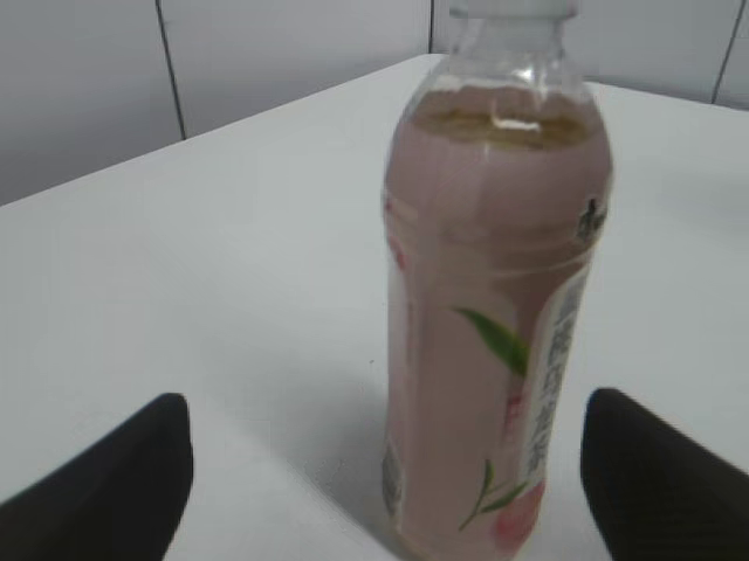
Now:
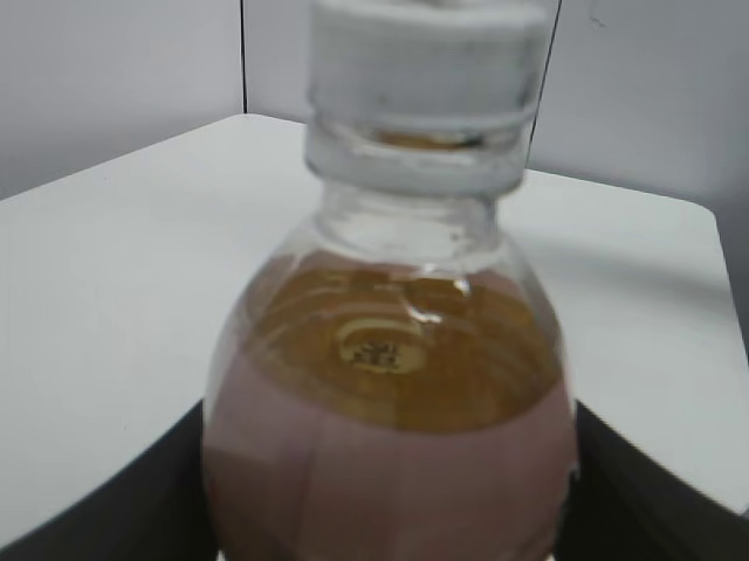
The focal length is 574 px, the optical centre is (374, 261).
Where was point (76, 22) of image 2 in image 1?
out of view
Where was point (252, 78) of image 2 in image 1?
[439, 23]
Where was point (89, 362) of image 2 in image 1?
[295, 233]
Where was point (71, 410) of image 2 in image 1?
[283, 261]
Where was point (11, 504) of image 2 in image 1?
[244, 307]
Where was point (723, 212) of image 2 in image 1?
out of view
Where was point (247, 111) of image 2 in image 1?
[431, 51]
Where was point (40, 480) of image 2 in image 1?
[262, 297]
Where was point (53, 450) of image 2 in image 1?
[270, 282]
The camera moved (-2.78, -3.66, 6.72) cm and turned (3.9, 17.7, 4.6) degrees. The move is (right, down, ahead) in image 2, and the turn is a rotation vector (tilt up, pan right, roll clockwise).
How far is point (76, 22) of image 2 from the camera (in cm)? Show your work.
Match in image 1: out of view, so can't triangulate
Estimated depth ≈ 54.0 cm
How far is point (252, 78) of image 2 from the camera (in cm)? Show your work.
Match in image 1: (439, 23)
Lens distortion: small
Corrected for the turn = (439, 23) rotated by (-3.9, -17.7, -4.6) degrees = (243, 67)
Parallax in y = 67 - 78 = -11 px
Pixels from centre = 67 - 261 = -194 px
Depth = (focal length · move down - pixels from centre · move ahead) / parallax = (574 · (-3.66) - (-194) · 6.72) / (-11) = (-2100.84 - (-1303.68)) / (-11) = -797.16 / (-11) = 72.5 cm
